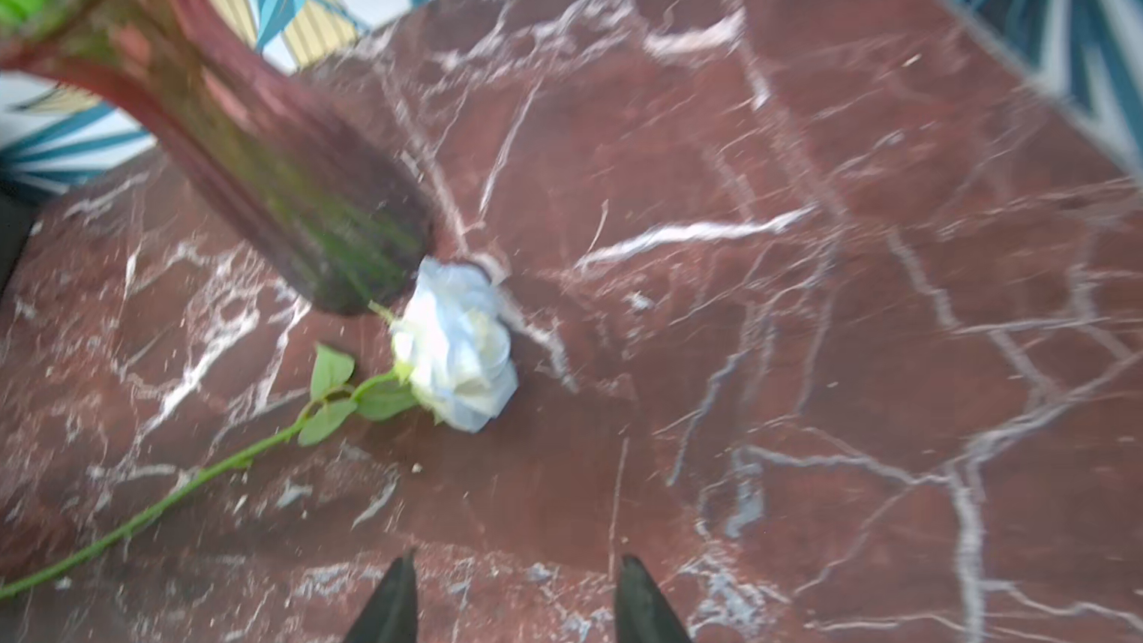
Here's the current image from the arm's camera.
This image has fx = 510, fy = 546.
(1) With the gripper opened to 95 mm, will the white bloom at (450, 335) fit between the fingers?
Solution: Yes.
